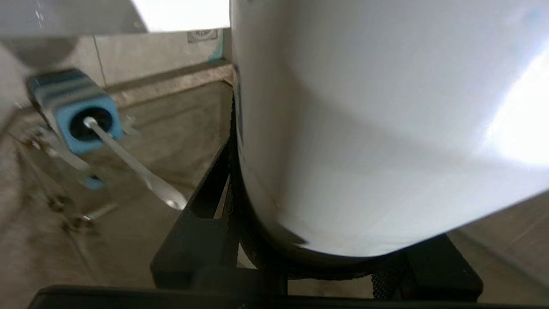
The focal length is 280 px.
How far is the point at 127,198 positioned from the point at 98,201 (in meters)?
0.045

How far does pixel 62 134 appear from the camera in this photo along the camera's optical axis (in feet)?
1.465

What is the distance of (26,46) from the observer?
0.475 meters

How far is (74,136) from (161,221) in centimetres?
20.2

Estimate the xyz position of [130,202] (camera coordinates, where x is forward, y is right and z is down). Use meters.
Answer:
(0.480, -0.251, 0.083)

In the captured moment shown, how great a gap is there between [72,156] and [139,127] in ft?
0.517

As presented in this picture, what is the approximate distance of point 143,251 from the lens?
0.421 metres

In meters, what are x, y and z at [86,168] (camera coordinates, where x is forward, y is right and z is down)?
(0.489, -0.334, 0.025)

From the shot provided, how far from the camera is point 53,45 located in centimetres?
49.8

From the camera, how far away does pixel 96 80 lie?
0.586m

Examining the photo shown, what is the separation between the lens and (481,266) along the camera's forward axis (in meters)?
0.418

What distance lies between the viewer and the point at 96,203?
1.521ft

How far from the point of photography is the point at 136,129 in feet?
1.983
